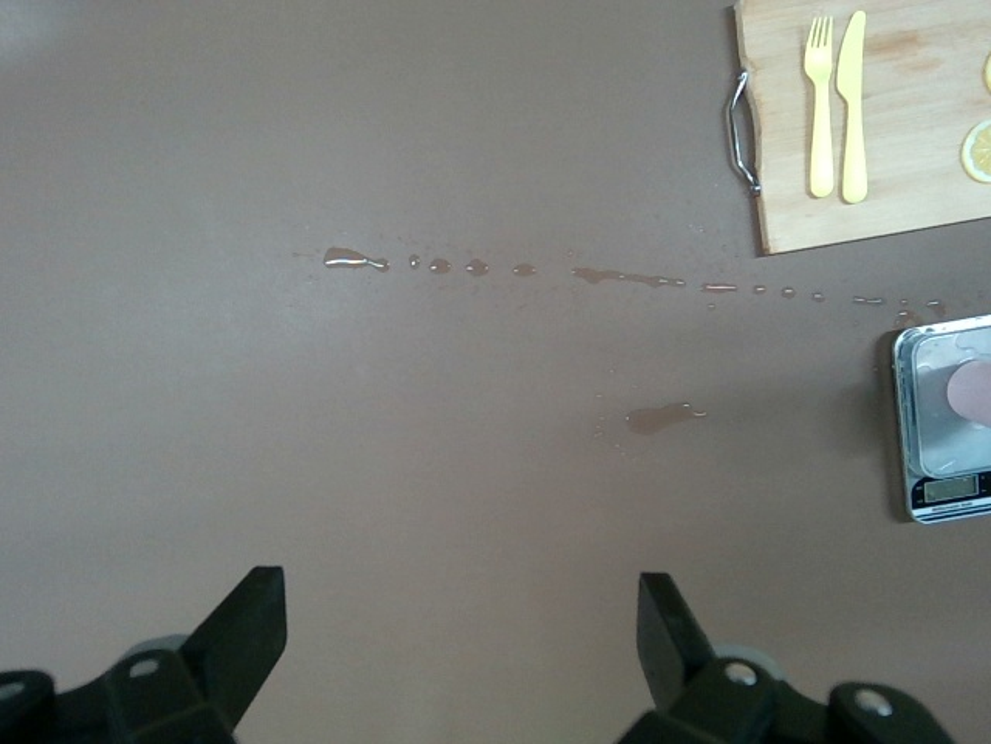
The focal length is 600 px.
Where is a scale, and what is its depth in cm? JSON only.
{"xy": [940, 363], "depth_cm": 57.4}
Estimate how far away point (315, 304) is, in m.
0.594
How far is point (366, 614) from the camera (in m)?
0.635
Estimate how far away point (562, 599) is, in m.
0.636
